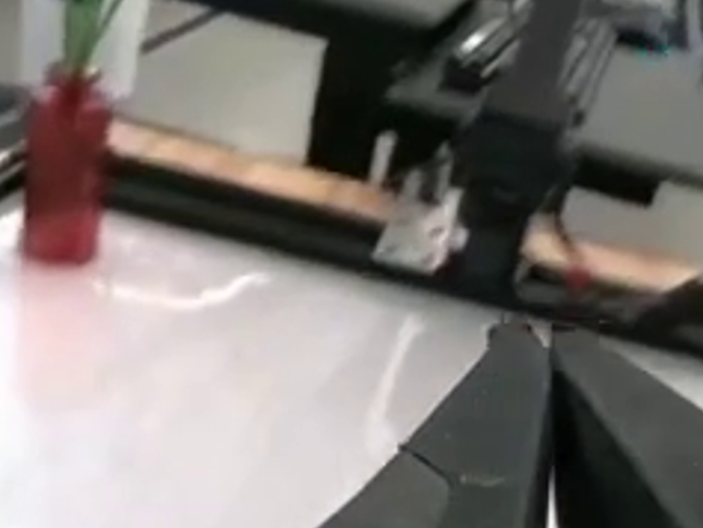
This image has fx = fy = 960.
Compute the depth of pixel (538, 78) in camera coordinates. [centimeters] 69.6cm
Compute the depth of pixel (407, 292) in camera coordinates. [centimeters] 73.0cm
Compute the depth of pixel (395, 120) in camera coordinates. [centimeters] 99.5cm
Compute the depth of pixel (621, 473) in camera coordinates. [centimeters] 7.3cm
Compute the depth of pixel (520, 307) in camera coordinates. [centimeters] 73.0cm
